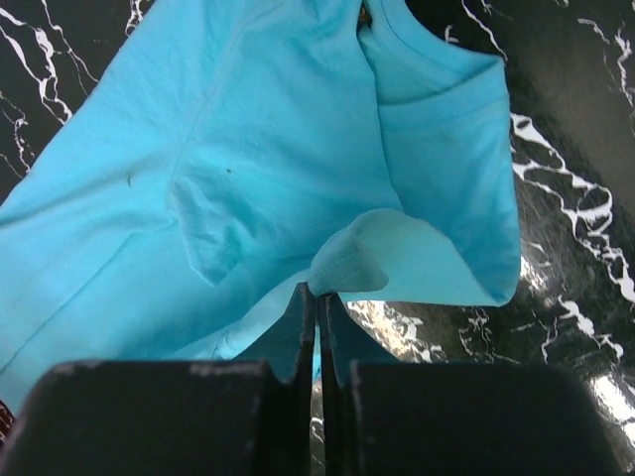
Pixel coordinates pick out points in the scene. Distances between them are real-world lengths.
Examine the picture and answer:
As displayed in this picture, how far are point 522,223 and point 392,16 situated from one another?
0.481 ft

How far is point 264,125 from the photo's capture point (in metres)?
0.263

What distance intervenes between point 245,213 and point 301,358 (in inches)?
8.42

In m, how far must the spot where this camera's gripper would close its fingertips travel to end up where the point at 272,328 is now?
0.051

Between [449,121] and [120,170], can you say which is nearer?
[449,121]

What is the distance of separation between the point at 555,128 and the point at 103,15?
1.025ft

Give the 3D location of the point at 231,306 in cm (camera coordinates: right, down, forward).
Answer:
(-7.5, 5.4, 32.6)

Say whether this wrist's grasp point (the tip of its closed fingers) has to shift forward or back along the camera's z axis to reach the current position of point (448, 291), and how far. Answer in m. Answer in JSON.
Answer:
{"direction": "forward", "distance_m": 0.079}

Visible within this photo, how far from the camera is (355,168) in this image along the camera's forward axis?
10.04 inches

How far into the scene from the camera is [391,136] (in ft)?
0.803

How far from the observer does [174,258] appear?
32.6 centimetres

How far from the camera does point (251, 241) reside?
0.288m

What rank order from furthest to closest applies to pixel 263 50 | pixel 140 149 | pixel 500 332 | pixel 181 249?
pixel 181 249, pixel 140 149, pixel 500 332, pixel 263 50

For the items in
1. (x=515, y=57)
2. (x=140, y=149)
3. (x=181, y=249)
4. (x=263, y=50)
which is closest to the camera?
(x=515, y=57)

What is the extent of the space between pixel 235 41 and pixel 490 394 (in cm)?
26.3

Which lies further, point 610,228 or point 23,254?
point 23,254

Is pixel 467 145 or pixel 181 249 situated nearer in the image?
pixel 467 145

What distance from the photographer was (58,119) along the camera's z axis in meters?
0.317

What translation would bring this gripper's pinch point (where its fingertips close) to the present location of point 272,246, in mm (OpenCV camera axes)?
(-35, -16, 140)

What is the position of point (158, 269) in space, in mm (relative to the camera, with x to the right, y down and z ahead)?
(-141, 23, 335)

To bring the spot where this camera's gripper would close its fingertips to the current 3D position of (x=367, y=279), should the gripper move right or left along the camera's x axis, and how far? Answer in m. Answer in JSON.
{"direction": "right", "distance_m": 0.019}

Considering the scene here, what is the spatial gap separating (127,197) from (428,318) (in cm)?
25.2

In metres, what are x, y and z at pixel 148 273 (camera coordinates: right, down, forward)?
(-0.152, 0.027, 0.340)

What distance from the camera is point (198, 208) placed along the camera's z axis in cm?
28.2

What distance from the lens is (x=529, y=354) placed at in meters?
0.271

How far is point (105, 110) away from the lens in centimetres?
28.9

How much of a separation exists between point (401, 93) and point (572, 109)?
0.317 feet
